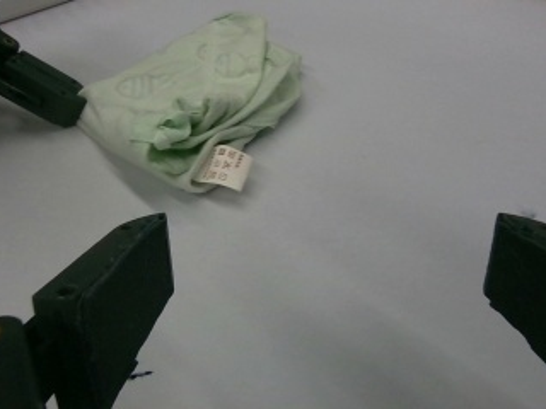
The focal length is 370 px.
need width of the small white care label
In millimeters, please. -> 21
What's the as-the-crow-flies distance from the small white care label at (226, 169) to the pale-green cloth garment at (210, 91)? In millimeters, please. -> 53
